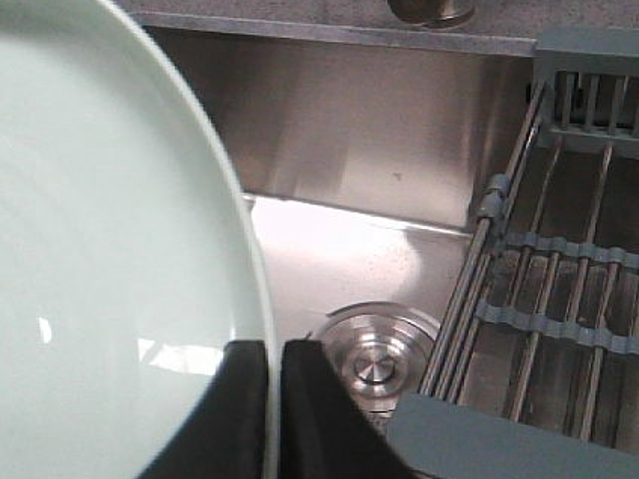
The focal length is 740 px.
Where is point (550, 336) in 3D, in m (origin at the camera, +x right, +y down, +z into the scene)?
(0.131, 0.055, 0.437)

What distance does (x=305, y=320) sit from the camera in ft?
2.13

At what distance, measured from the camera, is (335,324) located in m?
0.64

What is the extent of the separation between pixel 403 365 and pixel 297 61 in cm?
26.9

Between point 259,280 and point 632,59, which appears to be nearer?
point 259,280

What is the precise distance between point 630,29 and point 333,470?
53.4 cm

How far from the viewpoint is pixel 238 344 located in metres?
0.11

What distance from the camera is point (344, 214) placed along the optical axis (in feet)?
2.38

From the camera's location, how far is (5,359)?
0.478 feet

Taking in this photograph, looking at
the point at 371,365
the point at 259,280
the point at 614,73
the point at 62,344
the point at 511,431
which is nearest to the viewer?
the point at 259,280

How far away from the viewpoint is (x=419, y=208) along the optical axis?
2.252 feet

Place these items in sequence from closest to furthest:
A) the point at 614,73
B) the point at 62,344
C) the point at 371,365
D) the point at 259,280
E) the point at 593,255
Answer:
the point at 259,280
the point at 62,344
the point at 593,255
the point at 614,73
the point at 371,365

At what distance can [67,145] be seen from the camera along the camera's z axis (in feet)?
0.49

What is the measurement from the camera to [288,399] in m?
0.10

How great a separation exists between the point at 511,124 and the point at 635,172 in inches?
3.76

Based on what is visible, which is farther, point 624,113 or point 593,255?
point 624,113

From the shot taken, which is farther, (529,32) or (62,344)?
(529,32)

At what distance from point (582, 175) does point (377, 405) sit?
0.23m

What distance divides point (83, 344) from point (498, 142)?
510mm

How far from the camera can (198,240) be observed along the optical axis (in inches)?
5.50

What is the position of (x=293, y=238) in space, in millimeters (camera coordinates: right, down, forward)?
(-26, -1, 717)

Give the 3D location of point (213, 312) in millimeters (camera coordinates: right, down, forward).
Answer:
(-20, 14, 138)

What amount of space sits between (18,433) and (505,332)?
0.35 m
